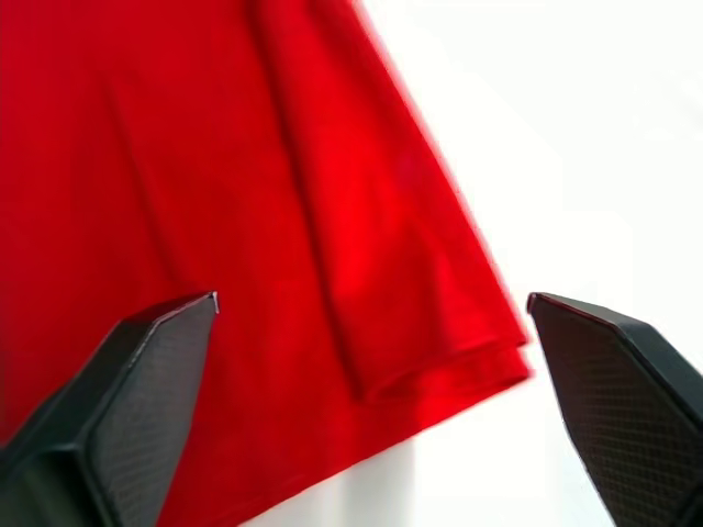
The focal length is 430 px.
The nearer to the camera, of the spot at pixel (299, 422) and the spot at pixel (241, 56), is the spot at pixel (299, 422).
The distance from the camera to the spot at pixel (489, 382) is 0.128 m.
The distance between the lens and the spot at pixel (132, 216) is 0.132 m.
The spot at pixel (422, 329) has a depth from the camera of 0.127 m.
From the camera's viewpoint, the farther of the spot at pixel (331, 425) and the spot at pixel (101, 372) is the spot at pixel (331, 425).
The real-world distance between the spot at pixel (422, 329) and the spot at pixel (101, 372) is approximately 0.087 m.
The estimated distance from the spot at pixel (331, 425) to the spot at pixel (132, 216) is 0.086 m.
A string stretched from the spot at pixel (299, 422) to the spot at pixel (489, 382) would measure 0.057 m.
